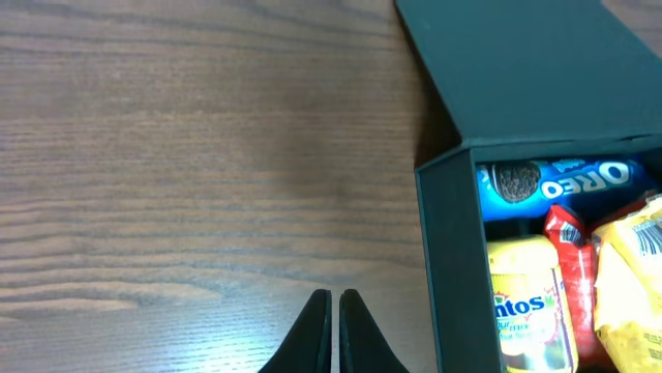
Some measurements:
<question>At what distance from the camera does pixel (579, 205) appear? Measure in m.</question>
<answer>Approximately 0.252 metres.</answer>
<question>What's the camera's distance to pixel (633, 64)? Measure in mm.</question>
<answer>263 millimetres from the camera.</answer>
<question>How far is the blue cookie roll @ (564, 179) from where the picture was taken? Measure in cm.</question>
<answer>That's 24.9 centimetres.</answer>
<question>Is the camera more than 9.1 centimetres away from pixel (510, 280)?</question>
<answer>yes</answer>
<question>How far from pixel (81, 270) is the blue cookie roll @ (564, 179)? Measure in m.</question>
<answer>Close to 0.358 metres.</answer>
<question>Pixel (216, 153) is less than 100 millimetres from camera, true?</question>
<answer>no</answer>
